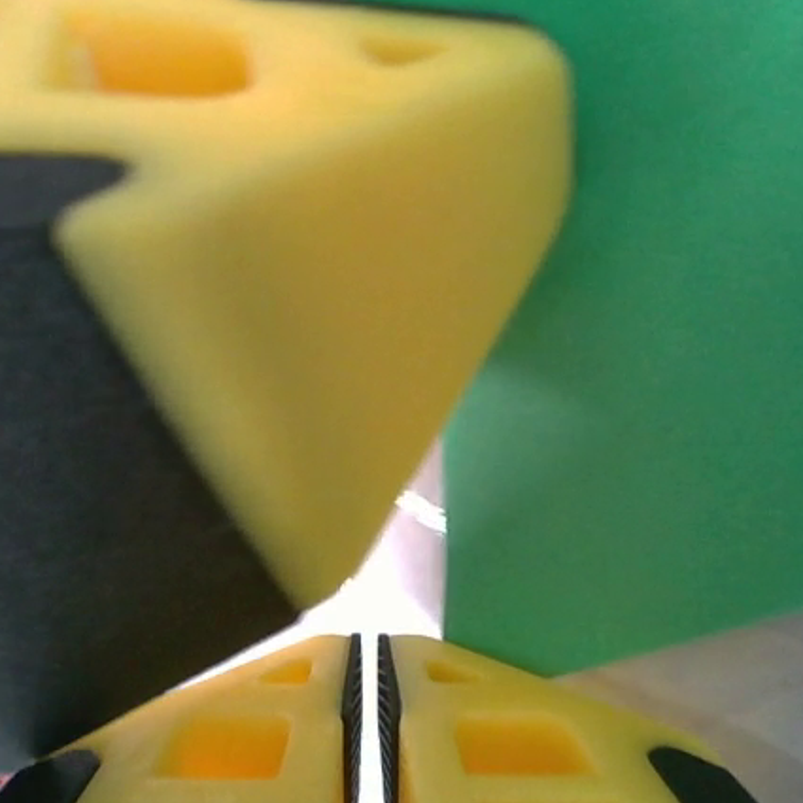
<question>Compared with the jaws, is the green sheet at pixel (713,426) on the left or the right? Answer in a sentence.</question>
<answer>The green sheet at pixel (713,426) lies to the gripper's right.</answer>
